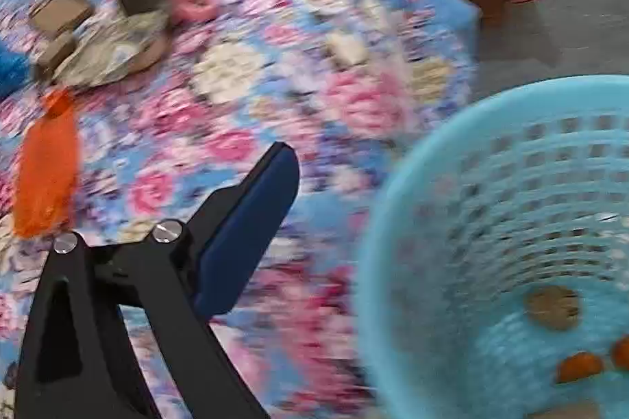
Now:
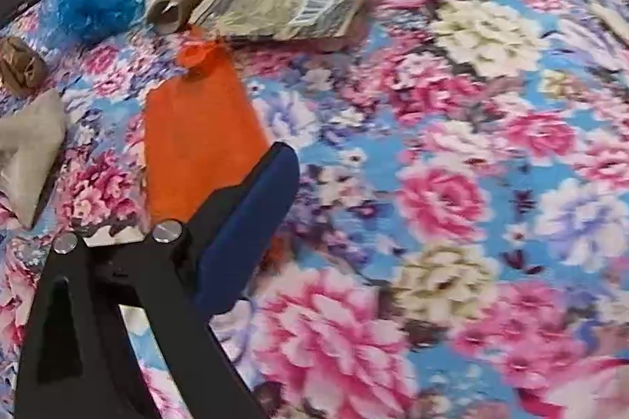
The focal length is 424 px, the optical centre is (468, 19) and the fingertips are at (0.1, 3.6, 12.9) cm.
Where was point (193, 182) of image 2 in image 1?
[40, 185]
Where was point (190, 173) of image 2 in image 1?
[40, 179]
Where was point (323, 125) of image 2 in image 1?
[114, 144]
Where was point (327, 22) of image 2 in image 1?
[118, 71]
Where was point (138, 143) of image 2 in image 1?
[17, 163]
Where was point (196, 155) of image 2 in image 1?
[45, 168]
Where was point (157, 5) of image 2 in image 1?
[36, 67]
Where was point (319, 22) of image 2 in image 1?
[113, 71]
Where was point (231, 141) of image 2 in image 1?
[64, 158]
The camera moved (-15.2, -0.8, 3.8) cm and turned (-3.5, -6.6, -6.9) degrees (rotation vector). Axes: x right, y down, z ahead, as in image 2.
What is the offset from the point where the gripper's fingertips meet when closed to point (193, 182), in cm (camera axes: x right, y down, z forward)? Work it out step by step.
Match in image 1: (40, 185)
Lens distortion: too large to triangulate
Depth ≈ 14.4 cm
Right of the camera ≈ -11.9 cm
Down from the camera ≈ 7.0 cm
Offset = (right, down, depth) - fingertips = (-11.9, 7.0, 14.4) - (0.1, 3.6, 12.9) = (-12.0, 3.4, 1.5) cm
Is that point where the fingertips would close? no
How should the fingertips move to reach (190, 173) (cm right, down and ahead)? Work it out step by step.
Match in image 1: (40, 179)
Lens distortion: too large to triangulate
Depth ≈ 14.9 cm
Right of the camera ≈ -12.3 cm
Down from the camera ≈ 6.8 cm
Offset = (right, down, depth) - fingertips = (-12.3, 6.8, 14.9) - (0.1, 3.6, 12.9) = (-12.4, 3.2, 2.0) cm
Is that point where the fingertips would close? no
